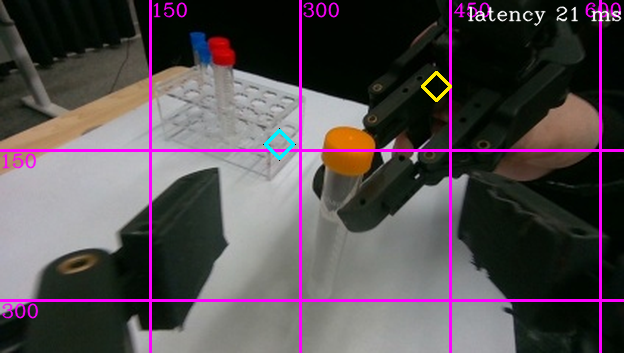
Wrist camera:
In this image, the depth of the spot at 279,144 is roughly 37 cm.
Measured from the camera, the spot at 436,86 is 18 cm away.
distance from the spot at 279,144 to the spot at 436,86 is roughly 22 cm
